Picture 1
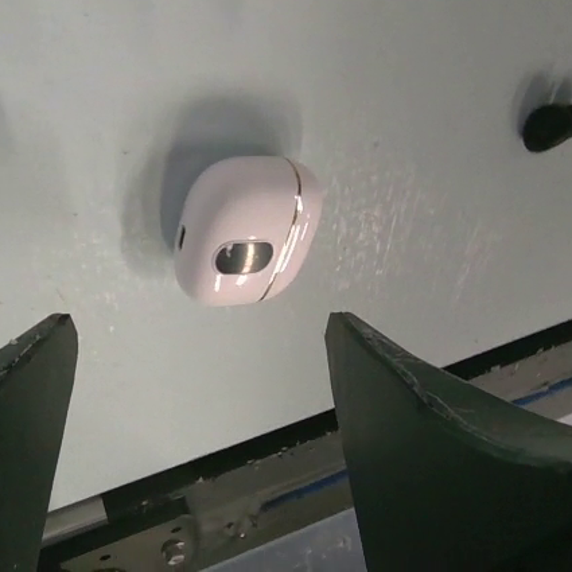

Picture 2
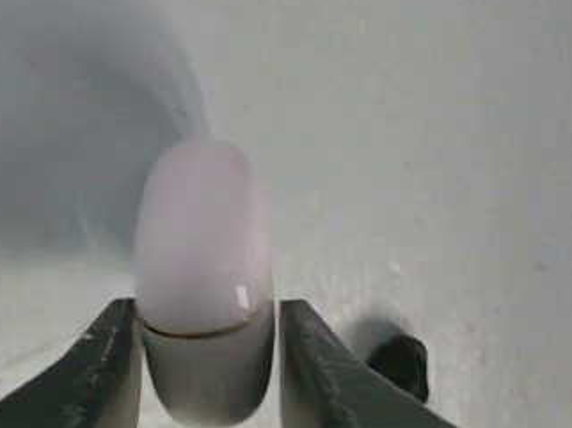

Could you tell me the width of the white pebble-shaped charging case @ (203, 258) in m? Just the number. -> 0.023
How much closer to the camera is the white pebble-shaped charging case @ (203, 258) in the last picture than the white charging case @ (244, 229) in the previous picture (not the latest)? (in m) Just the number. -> 0.045
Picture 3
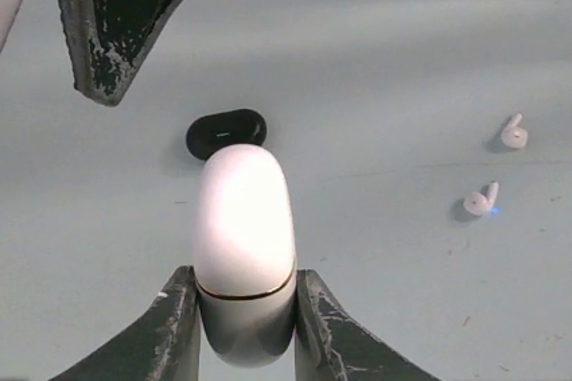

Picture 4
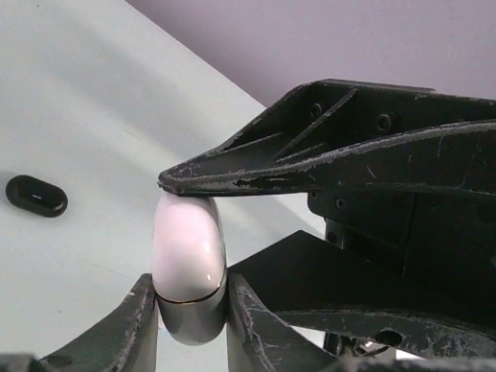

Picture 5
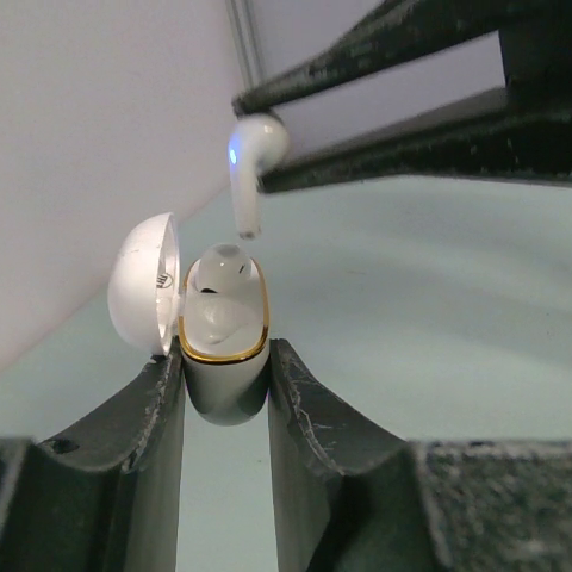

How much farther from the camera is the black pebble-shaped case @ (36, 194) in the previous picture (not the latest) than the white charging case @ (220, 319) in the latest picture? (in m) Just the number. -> 0.328
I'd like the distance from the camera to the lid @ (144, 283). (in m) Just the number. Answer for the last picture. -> 0.127
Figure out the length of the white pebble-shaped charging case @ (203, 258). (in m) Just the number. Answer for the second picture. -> 0.054
